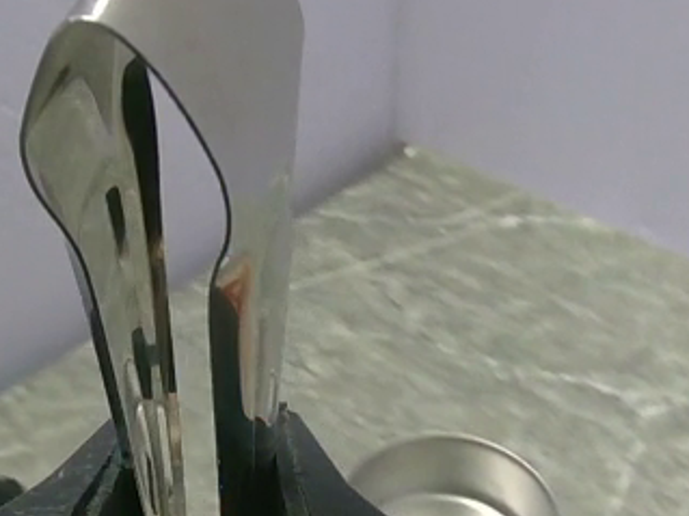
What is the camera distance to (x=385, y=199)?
0.746 m

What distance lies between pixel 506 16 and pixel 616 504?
39.2cm

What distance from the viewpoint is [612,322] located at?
608mm

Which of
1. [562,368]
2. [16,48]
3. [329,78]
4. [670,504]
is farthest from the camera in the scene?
[329,78]

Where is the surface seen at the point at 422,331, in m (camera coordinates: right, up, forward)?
(0.053, -0.052, 0.607)

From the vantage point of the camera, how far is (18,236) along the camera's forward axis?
0.571m

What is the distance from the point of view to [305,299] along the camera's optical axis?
642 mm

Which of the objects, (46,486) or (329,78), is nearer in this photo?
(46,486)

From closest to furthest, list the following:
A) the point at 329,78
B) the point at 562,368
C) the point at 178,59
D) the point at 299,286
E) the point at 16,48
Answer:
the point at 178,59 < the point at 16,48 < the point at 562,368 < the point at 299,286 < the point at 329,78

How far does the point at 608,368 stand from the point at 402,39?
36.2 centimetres

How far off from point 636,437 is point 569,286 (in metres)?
0.146

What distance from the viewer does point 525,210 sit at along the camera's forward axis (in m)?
0.723

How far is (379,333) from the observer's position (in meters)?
0.609

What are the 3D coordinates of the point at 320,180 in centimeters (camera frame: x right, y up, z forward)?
(-2.3, 6.9, 77.4)

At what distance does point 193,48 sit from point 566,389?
50.6cm

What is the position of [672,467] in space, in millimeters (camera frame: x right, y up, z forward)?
(188, -121, 506)

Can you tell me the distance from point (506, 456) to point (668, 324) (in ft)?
0.707

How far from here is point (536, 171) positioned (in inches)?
29.22

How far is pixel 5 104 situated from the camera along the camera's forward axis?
0.531 meters

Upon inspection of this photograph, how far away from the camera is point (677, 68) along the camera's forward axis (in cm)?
62.1

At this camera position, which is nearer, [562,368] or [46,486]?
[46,486]

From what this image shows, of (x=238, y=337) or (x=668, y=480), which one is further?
(x=668, y=480)

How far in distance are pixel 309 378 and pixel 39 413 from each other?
0.186m
